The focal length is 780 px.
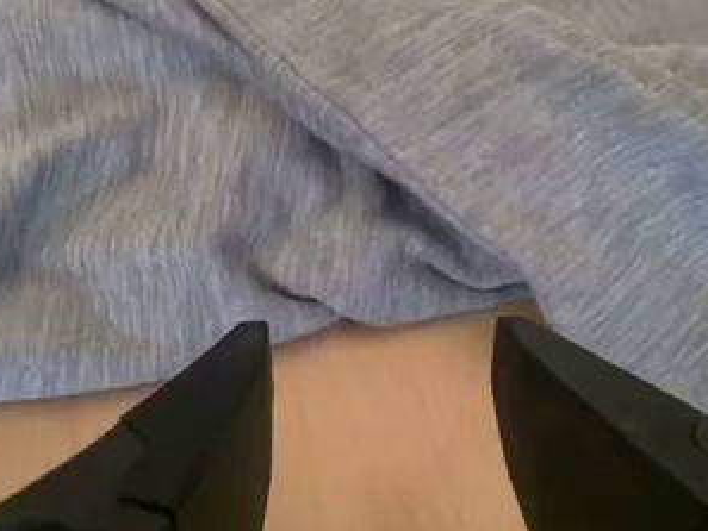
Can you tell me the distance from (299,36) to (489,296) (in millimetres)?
71

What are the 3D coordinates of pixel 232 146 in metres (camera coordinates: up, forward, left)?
(0.026, 0.169, 0.027)

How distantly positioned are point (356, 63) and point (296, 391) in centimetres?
7.1

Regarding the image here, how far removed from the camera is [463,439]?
0.161 meters

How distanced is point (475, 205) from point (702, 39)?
9.4 centimetres

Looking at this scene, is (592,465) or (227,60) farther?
(227,60)

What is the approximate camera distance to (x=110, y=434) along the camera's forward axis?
0.071 m

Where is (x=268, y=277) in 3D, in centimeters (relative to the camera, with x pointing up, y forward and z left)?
(-0.2, 15.9, 1.8)

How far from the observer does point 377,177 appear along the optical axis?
16.9cm

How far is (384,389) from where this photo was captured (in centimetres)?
16.4

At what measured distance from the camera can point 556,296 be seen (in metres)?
0.165

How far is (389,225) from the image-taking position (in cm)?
16.7

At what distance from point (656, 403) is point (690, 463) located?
0.52 inches

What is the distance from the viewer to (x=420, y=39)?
168 mm

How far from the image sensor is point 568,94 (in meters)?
0.166

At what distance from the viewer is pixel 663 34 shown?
20.6 centimetres

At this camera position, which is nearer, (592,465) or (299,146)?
(592,465)

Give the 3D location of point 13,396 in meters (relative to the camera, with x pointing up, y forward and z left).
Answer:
(-0.025, 0.147, 0.066)

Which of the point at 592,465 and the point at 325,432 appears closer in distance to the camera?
the point at 592,465

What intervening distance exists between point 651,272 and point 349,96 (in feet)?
0.248

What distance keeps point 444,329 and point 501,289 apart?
0.053 ft
